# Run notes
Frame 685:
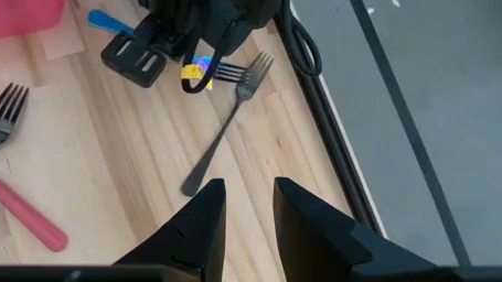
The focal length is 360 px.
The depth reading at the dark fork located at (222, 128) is 17.6in.
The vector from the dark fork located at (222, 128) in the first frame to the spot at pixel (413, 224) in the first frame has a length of 57.0in.
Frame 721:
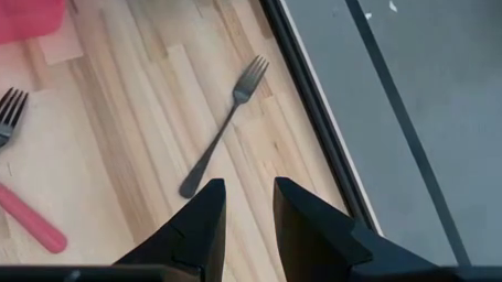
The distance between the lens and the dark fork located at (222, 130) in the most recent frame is 17.7in.
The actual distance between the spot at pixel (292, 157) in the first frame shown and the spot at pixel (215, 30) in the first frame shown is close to 8.7in.
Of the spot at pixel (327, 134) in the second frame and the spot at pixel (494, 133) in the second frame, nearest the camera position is the spot at pixel (327, 134) in the second frame.
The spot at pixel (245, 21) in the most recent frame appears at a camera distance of 19.4in.
